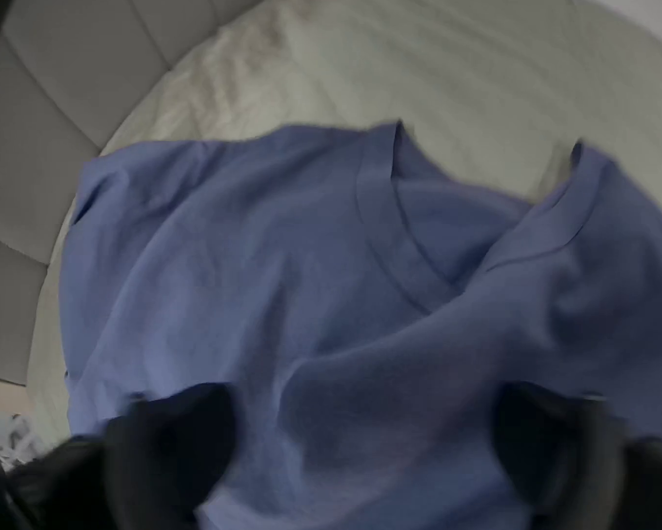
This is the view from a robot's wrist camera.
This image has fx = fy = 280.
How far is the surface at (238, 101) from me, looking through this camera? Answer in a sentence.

The surface at (238, 101) sits 22.0 centimetres from the camera.

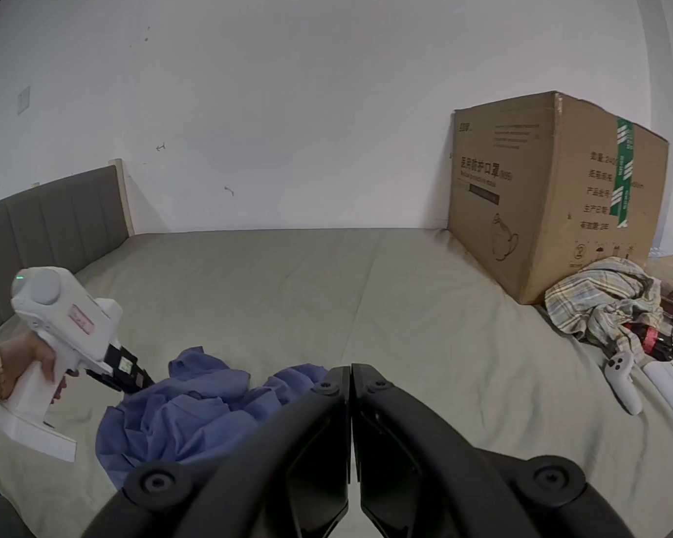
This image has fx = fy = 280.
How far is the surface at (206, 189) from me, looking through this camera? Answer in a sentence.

The surface at (206, 189) sits 108.9 centimetres from the camera.

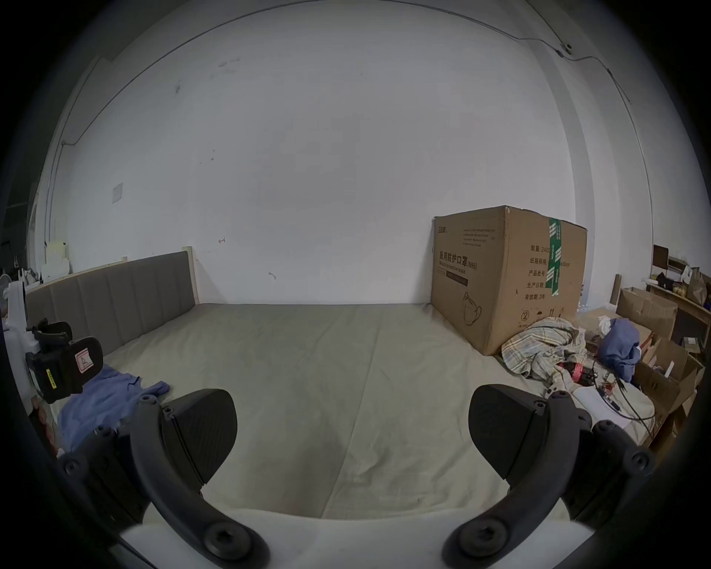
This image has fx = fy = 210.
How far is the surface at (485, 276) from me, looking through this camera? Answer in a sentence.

The surface at (485, 276) sits 63.9 centimetres from the camera.

